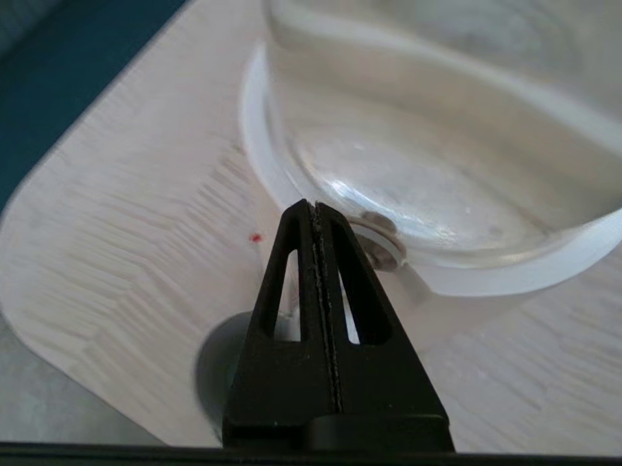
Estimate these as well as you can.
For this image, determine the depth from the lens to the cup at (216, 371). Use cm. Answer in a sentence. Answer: That's 23.4 centimetres.
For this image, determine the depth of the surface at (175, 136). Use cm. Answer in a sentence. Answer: That's 47.7 centimetres.
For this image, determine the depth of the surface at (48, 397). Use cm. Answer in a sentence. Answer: That's 108.9 centimetres.
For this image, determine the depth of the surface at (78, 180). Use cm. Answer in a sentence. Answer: That's 46.6 centimetres.
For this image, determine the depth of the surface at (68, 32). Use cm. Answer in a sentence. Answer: That's 93.3 centimetres.
